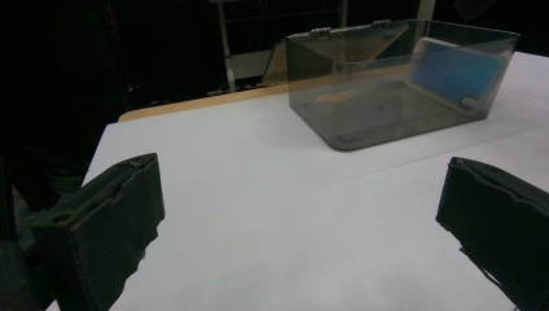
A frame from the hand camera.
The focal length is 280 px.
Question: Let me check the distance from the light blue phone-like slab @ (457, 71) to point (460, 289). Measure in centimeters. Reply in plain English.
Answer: The direct distance between the light blue phone-like slab @ (457, 71) and point (460, 289) works out to 23.1 centimetres.

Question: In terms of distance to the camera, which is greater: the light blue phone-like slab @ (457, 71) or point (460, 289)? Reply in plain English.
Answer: In terms of distance to the camera, between the light blue phone-like slab @ (457, 71) and point (460, 289) the larger belongs to the light blue phone-like slab @ (457, 71).

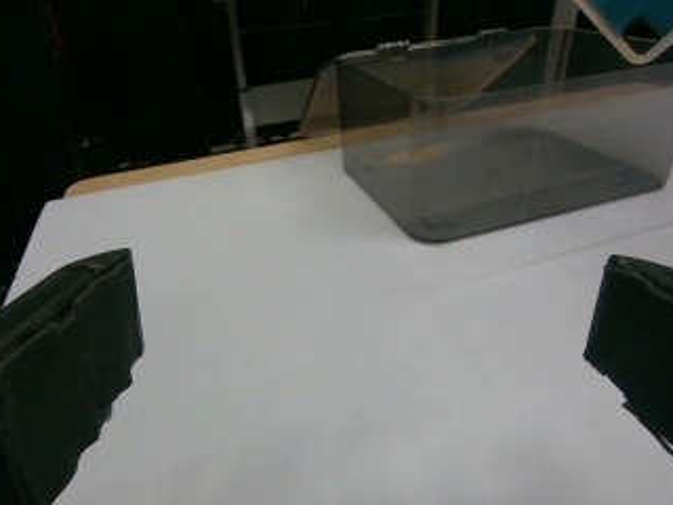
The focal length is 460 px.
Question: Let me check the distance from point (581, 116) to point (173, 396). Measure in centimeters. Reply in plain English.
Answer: The direct distance between point (581, 116) and point (173, 396) works out to 29.6 centimetres.

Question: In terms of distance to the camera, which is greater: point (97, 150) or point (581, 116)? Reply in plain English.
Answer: In terms of distance to the camera, between point (97, 150) and point (581, 116) the larger belongs to point (97, 150).

